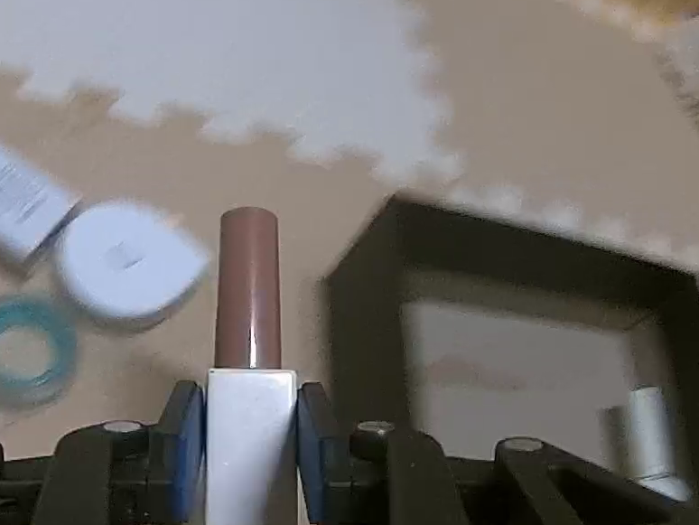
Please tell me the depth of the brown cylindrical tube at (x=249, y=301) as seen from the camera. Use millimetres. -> Its depth is about 154 mm.
